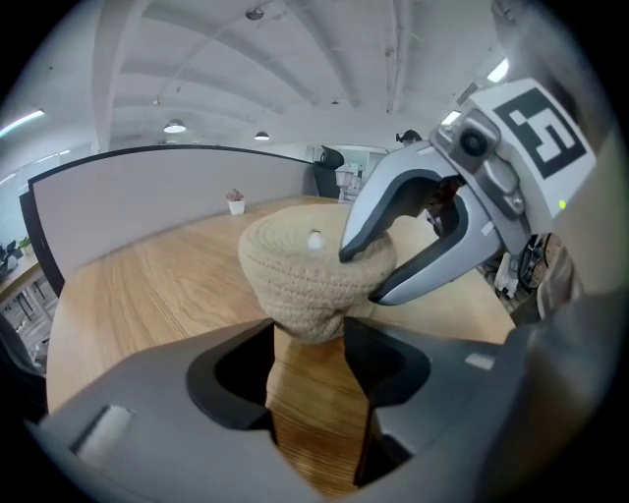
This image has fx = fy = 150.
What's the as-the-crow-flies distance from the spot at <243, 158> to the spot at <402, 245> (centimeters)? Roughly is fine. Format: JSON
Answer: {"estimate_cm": 67}
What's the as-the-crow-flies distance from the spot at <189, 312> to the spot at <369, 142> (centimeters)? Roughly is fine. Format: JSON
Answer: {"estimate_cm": 637}
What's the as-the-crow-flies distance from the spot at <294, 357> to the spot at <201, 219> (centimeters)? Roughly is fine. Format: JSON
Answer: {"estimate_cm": 51}
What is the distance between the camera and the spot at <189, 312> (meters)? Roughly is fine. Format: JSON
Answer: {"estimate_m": 0.13}
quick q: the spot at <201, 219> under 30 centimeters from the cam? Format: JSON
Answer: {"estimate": false}
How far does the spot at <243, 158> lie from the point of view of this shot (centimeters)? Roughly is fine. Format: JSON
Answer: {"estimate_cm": 55}
